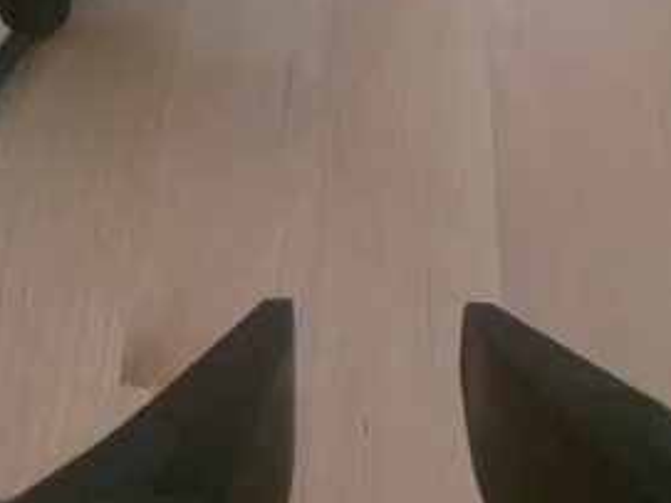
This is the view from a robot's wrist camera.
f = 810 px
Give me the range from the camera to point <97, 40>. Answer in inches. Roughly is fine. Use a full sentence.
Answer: The distance from the camera to point <97, 40> is 10 inches.
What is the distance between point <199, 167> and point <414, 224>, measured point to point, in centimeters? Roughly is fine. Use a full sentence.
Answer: The straight-line distance between point <199, 167> and point <414, 224> is 6 centimeters.
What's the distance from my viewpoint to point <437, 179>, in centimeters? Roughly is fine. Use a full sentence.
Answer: The distance between the lens and point <437, 179> is 22 centimeters.
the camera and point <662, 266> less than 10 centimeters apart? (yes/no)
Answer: No.
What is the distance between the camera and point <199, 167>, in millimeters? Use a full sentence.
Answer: In this image, the depth of point <199, 167> is roughly 227 millimeters.
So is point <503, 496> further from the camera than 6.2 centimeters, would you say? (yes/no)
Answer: Yes.
